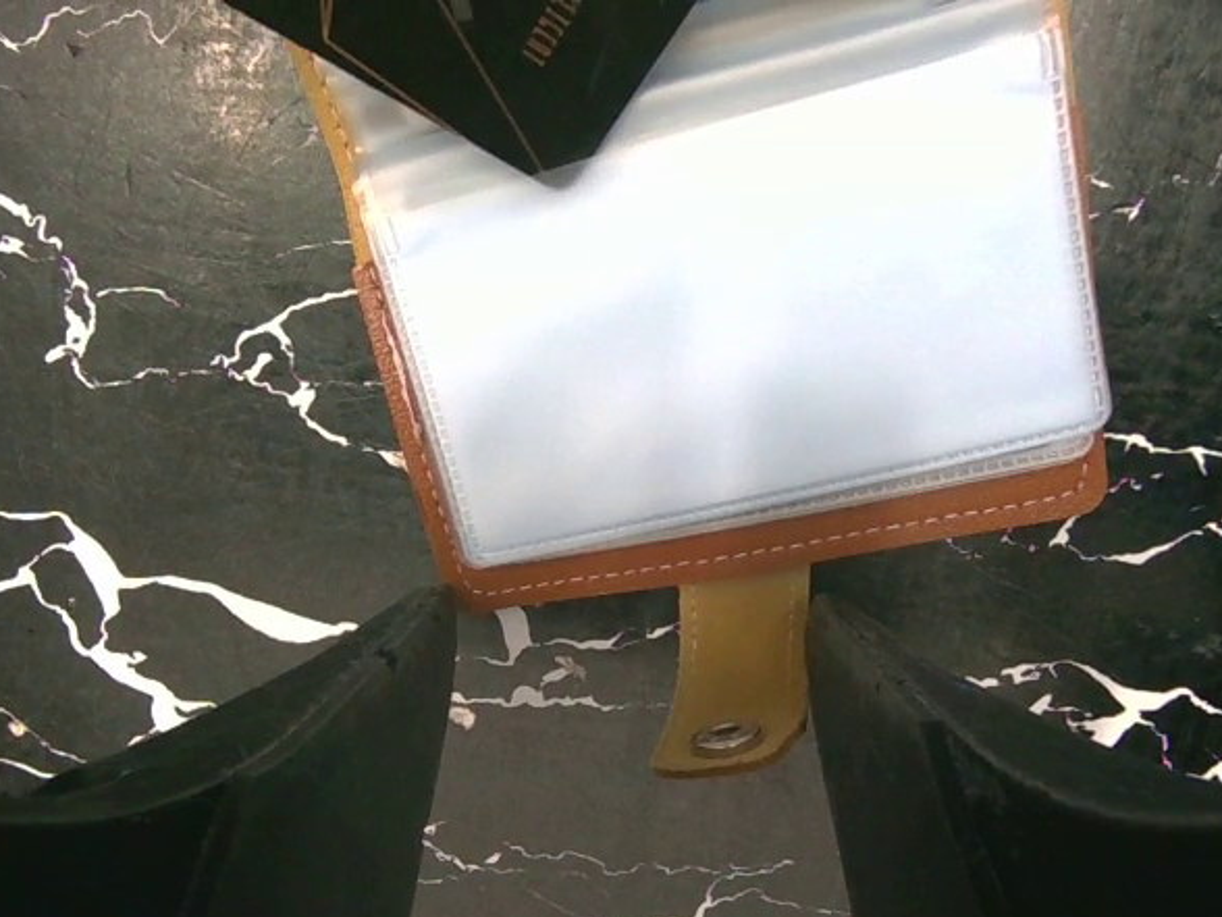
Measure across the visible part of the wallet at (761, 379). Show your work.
True span ≈ 10.0 cm
Opposite edges: (396, 426), (1097, 337)
Apparent span = √((1097 - 396)² + (426 - 337)²) = 707 px
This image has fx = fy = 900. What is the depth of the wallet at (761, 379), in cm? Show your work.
Distance = focal length · true span / apparent span = 900 · 10.0 / 707 = 12.7 cm
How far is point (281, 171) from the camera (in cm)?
13.5
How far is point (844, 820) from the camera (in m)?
0.122
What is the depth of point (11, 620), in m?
0.164
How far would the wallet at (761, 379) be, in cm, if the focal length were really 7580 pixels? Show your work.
Distance = focal length · true span / apparent span = 7580 · 10.0 / 707 = 107.2 cm
